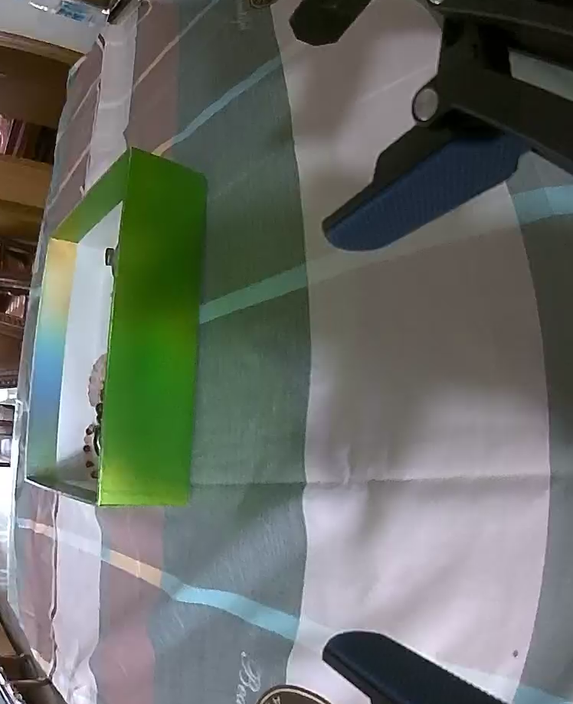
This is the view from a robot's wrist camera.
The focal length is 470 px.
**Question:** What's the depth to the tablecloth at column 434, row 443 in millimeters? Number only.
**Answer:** 206

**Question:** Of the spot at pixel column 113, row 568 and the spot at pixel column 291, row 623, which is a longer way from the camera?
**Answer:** spot at pixel column 113, row 568

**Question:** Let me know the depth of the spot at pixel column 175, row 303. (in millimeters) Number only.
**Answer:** 340

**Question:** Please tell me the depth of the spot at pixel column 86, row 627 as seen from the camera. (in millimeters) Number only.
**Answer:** 417

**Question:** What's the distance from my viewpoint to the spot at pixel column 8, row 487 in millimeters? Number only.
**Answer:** 3437

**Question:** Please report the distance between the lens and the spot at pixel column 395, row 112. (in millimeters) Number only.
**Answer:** 253

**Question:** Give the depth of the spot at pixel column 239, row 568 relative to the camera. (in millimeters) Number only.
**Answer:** 275

